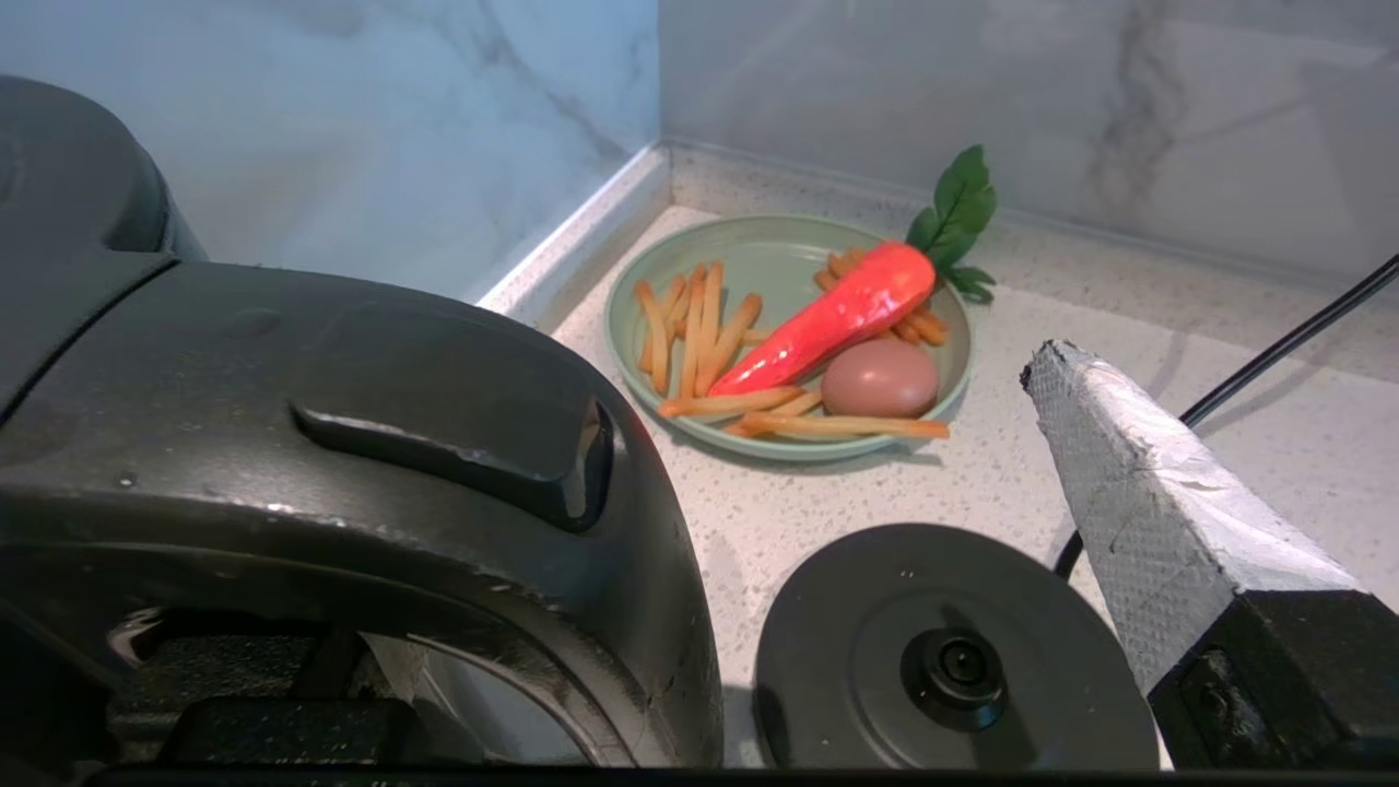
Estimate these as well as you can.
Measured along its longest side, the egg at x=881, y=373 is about five centimetres.
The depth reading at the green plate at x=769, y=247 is forty-five centimetres.
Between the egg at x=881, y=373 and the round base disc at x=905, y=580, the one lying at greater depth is the egg.
